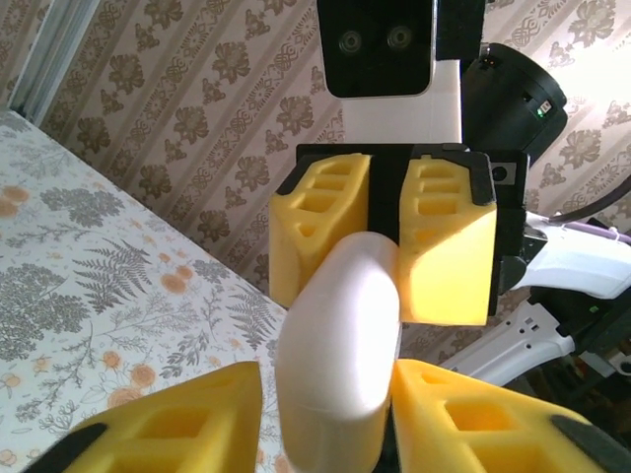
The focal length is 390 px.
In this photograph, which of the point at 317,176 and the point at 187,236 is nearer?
the point at 317,176

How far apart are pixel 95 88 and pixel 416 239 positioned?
79.3 cm

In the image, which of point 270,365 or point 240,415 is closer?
point 240,415

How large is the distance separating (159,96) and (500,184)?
2.258ft

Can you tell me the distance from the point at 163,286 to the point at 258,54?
0.413 meters

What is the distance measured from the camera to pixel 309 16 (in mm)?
624

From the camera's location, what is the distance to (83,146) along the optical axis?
2.415 feet

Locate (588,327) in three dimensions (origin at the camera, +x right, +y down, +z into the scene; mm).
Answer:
(289, 97, 408)

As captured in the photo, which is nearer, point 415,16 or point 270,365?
point 415,16

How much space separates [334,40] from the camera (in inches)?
5.60

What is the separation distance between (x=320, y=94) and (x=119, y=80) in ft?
1.199

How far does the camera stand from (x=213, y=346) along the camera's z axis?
54.4 centimetres

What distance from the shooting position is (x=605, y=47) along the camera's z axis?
1.933 ft

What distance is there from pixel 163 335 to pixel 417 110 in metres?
0.458

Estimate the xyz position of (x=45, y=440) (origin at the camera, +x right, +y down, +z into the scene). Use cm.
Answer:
(-23.6, 17.6, 32.9)

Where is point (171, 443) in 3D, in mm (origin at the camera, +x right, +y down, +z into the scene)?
(-22, 31, 57)

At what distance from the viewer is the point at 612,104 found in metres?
0.614

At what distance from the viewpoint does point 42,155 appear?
0.615 m

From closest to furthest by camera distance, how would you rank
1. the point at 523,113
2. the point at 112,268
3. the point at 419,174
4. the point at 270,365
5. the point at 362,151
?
1. the point at 419,174
2. the point at 362,151
3. the point at 523,113
4. the point at 112,268
5. the point at 270,365

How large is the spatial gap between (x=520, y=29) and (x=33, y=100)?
84.3 centimetres

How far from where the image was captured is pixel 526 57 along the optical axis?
0.644ft

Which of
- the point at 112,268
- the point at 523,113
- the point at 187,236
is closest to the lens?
the point at 523,113

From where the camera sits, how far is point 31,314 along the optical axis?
1.323ft
